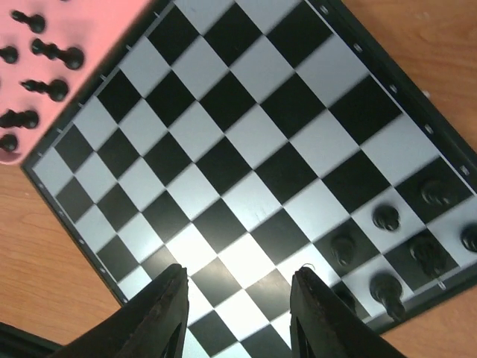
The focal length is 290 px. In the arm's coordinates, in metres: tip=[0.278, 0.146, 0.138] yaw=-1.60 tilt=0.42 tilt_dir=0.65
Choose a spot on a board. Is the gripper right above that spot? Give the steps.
Board: pixel (247, 132)
Where the gripper would land: (286, 208)
Offset right in the picture ≈ -0.028 m
Offset up in the picture ≈ 0.051 m
Picture right, in the arm's axes = (cos(yaw), sin(yaw)) = (cos(-1.60), sin(-1.60)) = (-0.029, -1.000)
Picture up, in the arm's axes = (-sin(yaw), cos(yaw)) = (1.000, -0.029)
Move = offset right · picture right + offset up · picture up = -0.028 · (-0.029, -1.000) + 0.051 · (1.000, -0.029) = (0.052, 0.027) m
New position = tip + move = (0.278, 0.146) + (0.052, 0.027) = (0.330, 0.173) m
Length of the move = √(0.052² + 0.027²) = 0.059 m
Lined up (within 0.02 m)? 0.059 ≥ 0.02, so no
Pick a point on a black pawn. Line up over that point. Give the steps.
Black pawn: pixel (71, 56)
Where the gripper would land: (286, 208)
Offset right in the picture ≈ -0.178 m
Offset up in the picture ≈ 0.115 m
Picture right, in the arm's axes = (cos(yaw), sin(yaw)) = (cos(-1.60), sin(-1.60)) = (-0.029, -1.000)
Picture up, in the arm's axes = (-sin(yaw), cos(yaw)) = (1.000, -0.029)
Move = offset right · picture right + offset up · picture up = -0.178 · (-0.029, -1.000) + 0.115 · (1.000, -0.029) = (0.120, 0.175) m
New position = tip + move = (0.278, 0.146) + (0.120, 0.175) = (0.398, 0.321) m
Length of the move = √(0.120² + 0.175²) = 0.212 m
Lined up to begin with (within 0.02 m)? 0.212 ≥ 0.02, so no
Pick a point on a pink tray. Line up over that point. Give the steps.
Pink tray: pixel (92, 25)
Where the gripper would land: (286, 208)
Offset right in the picture ≈ -0.165 m
Offset up in the picture ≈ 0.141 m
Picture right, in the arm's axes = (cos(yaw), sin(yaw)) = (cos(-1.60), sin(-1.60)) = (-0.029, -1.000)
Picture up, in the arm's axes = (-sin(yaw), cos(yaw)) = (1.000, -0.029)
Move = offset right · picture right + offset up · picture up = -0.165 · (-0.029, -1.000) + 0.141 · (1.000, -0.029) = (0.146, 0.161) m
New position = tip + move = (0.278, 0.146) + (0.146, 0.161) = (0.424, 0.307) m
Length of the move = √(0.146² + 0.161²) = 0.217 m
Lined up to begin with (within 0.02 m)? 0.217 ≥ 0.02, so no
